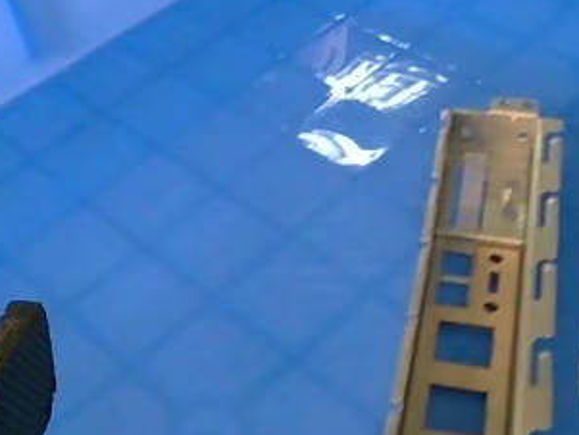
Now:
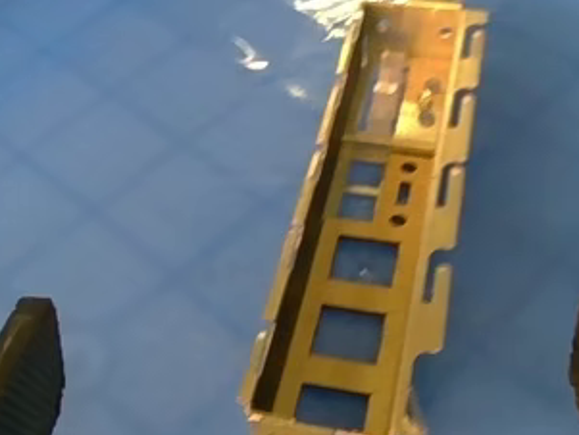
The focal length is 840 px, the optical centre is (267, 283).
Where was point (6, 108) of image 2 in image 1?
[124, 202]
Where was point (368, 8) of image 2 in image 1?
[454, 117]
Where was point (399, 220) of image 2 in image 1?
[491, 307]
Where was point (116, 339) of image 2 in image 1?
[245, 416]
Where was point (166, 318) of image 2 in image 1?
[289, 397]
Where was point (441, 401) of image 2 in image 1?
out of view
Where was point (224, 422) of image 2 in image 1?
out of view
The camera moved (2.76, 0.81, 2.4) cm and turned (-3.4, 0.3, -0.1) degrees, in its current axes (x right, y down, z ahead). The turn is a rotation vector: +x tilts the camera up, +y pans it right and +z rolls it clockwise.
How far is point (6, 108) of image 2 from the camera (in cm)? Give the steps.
Match in image 1: (124, 202)
Lens distortion: small
Without the rotation = (124, 202) rotated by (3.4, -0.3, 0.1) degrees = (119, 151)
Parallax in x = 119 - 6 = 113 px
Pixels from centre = 119 - 267 = -148 px
Depth = (focal length * move right - pixels from centre * move ahead) / parallax = (840 * 2.76 - (-148) * 2.4) / 113 = (2318.4 - (-355.2)) / 113 = 2673.6 / 113 = 23.7 cm
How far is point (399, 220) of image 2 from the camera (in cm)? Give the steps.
Match in image 1: (491, 307)
Lens distortion: small
Without the rotation = (491, 307) rotated by (3.4, -0.3, 0.1) degrees = (486, 258)
Parallax in x = 486 - 399 = 87 px
Pixels from centre = 486 - 267 = 219 px
Depth = (focal length * move right - pixels from centre * move ahead) / parallax = (840 * 2.76 - 219 * 2.4) / 87 = (2318.4 - 525.6) / 87 = 1792.8 / 87 = 20.6 cm
